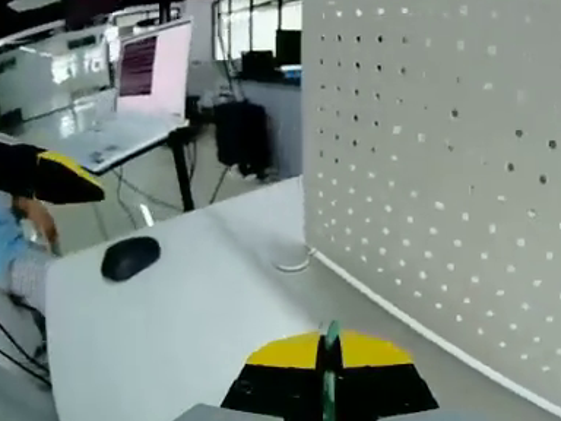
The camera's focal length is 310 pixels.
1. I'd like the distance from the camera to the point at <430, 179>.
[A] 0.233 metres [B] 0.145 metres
A
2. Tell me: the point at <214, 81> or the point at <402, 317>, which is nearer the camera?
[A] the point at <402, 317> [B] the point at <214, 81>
A
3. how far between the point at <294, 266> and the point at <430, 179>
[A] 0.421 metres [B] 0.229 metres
B
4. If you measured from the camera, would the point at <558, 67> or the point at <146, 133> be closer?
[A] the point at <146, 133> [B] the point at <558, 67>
B
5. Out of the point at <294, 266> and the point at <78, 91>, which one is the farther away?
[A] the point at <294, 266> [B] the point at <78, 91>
B
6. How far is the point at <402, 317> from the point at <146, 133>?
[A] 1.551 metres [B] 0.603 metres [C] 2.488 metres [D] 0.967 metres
B
